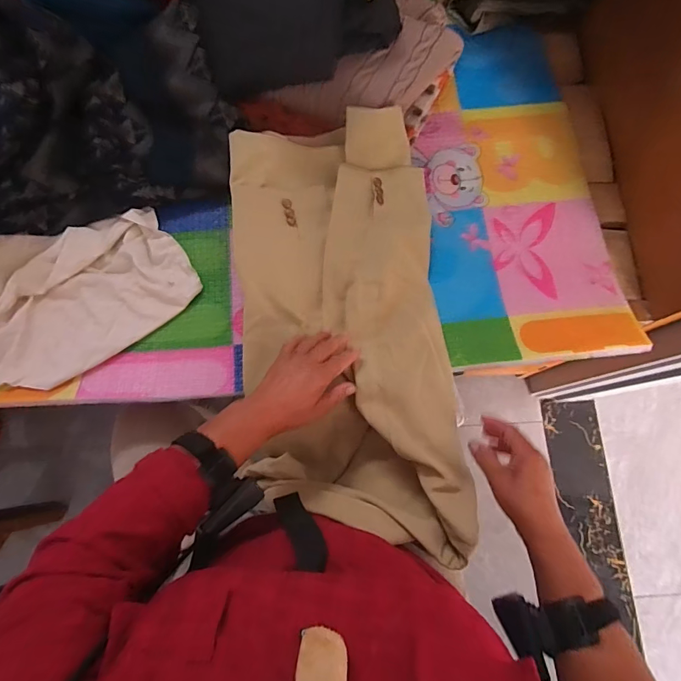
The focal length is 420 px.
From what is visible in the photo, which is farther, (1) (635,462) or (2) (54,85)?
(1) (635,462)

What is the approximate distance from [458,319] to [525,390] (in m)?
0.612

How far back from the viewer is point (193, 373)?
58.2 centimetres

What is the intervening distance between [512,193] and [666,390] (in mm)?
798

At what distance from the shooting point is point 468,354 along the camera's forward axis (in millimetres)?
586

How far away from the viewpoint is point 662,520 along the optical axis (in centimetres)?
104.9

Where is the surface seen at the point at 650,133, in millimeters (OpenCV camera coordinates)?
(463, -310, 629)

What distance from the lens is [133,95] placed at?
26.12 inches

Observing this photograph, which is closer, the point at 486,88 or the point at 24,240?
the point at 24,240

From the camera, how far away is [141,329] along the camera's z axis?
598 mm

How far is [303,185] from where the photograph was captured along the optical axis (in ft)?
2.098

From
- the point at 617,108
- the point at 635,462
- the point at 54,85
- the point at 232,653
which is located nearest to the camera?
the point at 232,653

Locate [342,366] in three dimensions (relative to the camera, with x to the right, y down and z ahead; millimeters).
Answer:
(3, 31, 516)

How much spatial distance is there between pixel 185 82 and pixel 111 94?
0.124 metres

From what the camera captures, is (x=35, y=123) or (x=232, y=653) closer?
(x=232, y=653)

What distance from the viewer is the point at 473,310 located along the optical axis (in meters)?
0.620

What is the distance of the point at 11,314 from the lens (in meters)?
0.585

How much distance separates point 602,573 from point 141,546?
111.1cm

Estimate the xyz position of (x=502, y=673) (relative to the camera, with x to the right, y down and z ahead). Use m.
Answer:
(0.102, 0.209, 0.264)

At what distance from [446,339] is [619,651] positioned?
14.49 inches

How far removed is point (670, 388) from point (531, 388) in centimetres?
34.8

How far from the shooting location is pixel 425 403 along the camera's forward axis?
0.536m

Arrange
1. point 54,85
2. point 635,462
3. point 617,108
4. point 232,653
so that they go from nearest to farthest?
1. point 232,653
2. point 54,85
3. point 617,108
4. point 635,462
